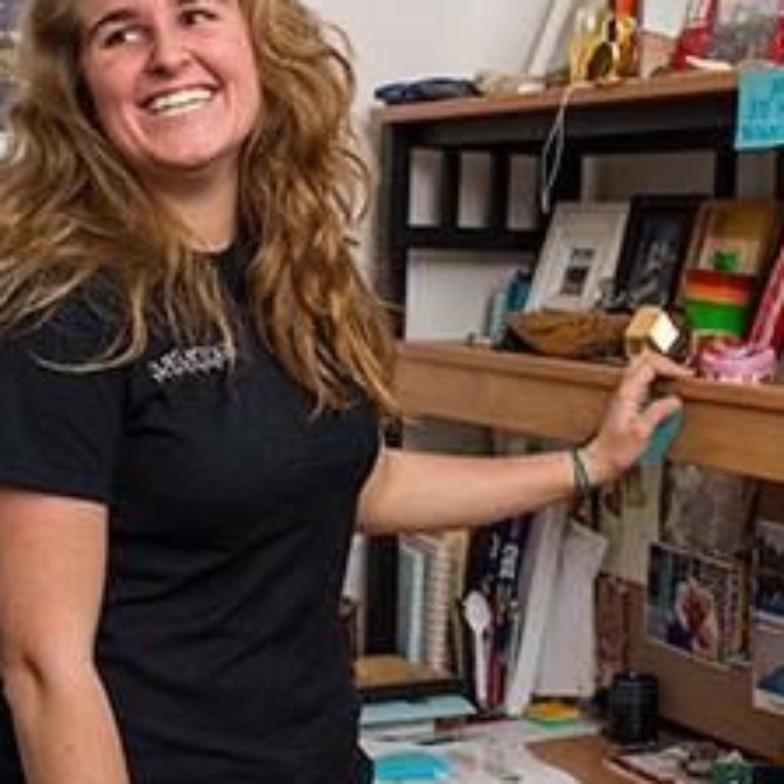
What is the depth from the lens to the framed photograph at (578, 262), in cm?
242.4
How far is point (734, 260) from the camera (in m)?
2.082
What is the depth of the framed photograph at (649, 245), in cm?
226.0
